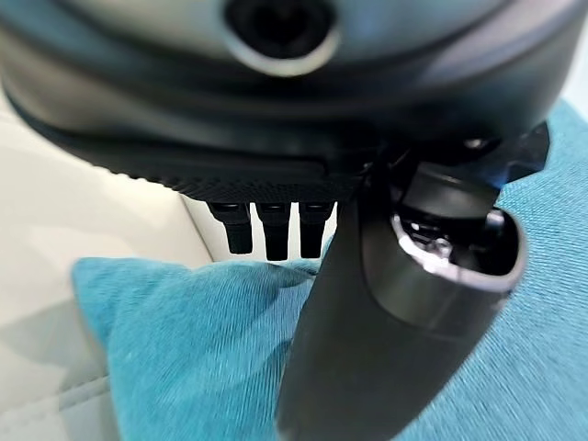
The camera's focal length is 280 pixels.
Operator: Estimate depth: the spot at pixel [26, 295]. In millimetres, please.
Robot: 150
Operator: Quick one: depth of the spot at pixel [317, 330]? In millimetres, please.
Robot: 91
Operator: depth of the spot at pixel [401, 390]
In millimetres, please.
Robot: 85
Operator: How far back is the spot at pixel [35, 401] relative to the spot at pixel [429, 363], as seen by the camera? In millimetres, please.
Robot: 56
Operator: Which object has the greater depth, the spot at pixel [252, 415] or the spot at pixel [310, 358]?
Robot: spot at pixel [252, 415]
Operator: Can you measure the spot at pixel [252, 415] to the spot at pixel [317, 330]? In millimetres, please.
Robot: 59
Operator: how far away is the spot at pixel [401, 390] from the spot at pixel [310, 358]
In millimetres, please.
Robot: 30
